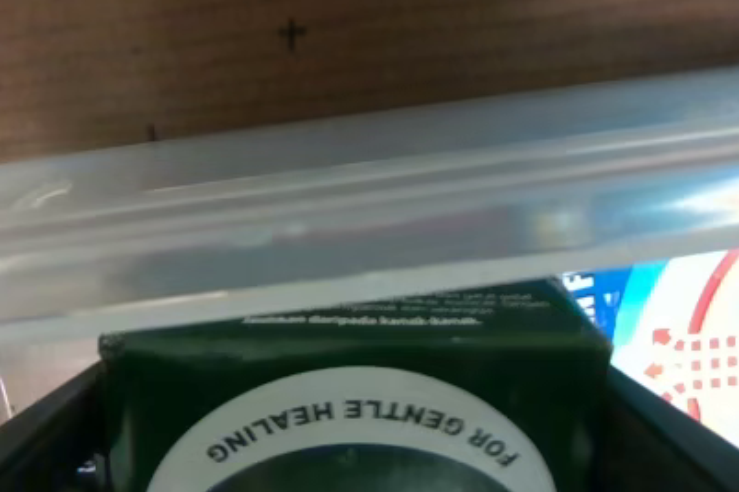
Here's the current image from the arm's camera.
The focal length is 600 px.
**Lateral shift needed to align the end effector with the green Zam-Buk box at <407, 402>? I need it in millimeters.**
Right 10 millimeters

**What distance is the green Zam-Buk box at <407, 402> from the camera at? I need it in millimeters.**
About 72 millimeters

